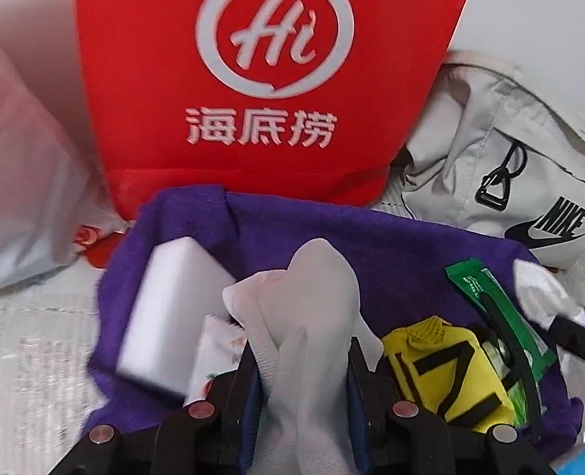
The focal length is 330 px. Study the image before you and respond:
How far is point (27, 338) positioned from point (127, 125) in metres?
0.163

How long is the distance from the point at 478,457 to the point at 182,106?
0.703ft

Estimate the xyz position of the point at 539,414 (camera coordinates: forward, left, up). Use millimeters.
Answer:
(177, -192, -133)

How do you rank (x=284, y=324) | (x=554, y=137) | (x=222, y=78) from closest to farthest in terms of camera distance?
1. (x=284, y=324)
2. (x=222, y=78)
3. (x=554, y=137)

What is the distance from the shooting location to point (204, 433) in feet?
0.224

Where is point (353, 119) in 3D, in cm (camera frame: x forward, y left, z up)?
(21.3, -4.1, 8.1)

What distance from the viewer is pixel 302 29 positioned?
15.7 cm

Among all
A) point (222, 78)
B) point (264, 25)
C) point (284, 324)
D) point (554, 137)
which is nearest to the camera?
point (284, 324)

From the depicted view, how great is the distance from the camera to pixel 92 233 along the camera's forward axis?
227mm

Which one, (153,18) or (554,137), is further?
(554,137)

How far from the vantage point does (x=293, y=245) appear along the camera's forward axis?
10.09 inches

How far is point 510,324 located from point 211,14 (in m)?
0.299

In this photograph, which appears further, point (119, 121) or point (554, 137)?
point (554, 137)

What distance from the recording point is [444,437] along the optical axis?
0.060m

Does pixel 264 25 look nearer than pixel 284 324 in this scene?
No

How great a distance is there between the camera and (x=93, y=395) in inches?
6.43

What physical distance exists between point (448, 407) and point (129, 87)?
0.281 meters

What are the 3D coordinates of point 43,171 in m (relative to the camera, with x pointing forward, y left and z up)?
(0.170, 0.163, 0.046)

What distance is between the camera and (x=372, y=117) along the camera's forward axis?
21.4 centimetres

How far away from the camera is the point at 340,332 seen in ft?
0.364

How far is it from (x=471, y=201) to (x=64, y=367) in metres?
0.341

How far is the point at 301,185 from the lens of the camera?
25.2 cm

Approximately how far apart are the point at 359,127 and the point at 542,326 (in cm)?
17.8
